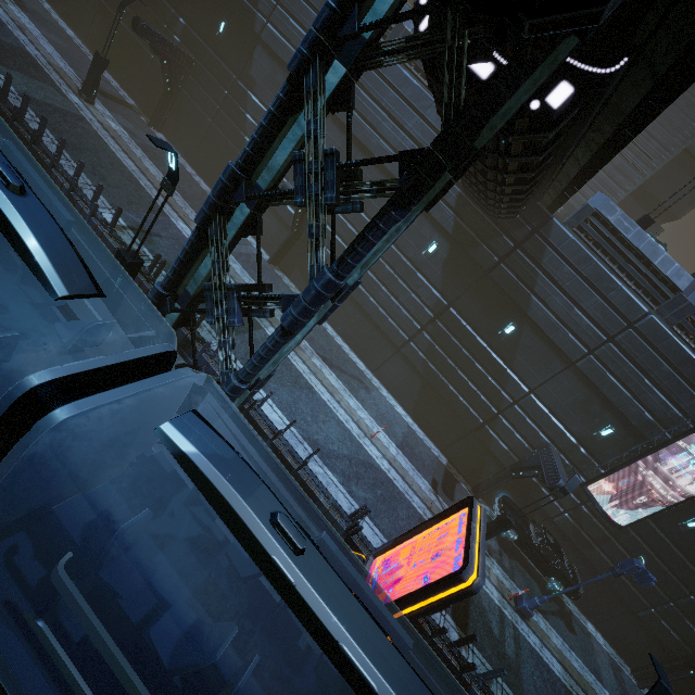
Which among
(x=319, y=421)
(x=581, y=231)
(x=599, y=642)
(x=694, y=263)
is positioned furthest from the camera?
(x=694, y=263)

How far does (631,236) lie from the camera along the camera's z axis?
603 inches

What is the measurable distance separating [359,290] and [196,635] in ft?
56.9

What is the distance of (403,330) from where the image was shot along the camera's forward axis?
63.7ft

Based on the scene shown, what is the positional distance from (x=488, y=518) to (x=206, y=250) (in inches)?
754

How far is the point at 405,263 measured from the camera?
61.0ft

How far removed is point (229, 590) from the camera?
4.90 metres

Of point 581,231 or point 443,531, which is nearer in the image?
point 443,531

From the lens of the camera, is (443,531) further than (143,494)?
Yes

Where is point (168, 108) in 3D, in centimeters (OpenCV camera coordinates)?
(-1127, -1511, 2192)

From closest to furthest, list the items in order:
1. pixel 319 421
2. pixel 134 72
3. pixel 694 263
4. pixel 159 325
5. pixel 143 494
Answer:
pixel 143 494 → pixel 159 325 → pixel 319 421 → pixel 134 72 → pixel 694 263

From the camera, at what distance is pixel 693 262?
72.3m

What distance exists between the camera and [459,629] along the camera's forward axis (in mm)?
11961

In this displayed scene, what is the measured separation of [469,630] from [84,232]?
19.4 meters

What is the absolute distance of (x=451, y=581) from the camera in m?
6.28

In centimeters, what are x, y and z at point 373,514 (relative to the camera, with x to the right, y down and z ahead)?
(94, 613, 1278)

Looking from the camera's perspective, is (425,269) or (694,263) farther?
(694,263)

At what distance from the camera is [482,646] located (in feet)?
39.9

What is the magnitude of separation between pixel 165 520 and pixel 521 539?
1753cm

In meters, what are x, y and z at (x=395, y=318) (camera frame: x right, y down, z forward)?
(2.69, -1.60, 19.38)

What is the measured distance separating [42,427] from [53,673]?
146 inches

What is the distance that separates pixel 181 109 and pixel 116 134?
18.0 feet

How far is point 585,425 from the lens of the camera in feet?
56.0
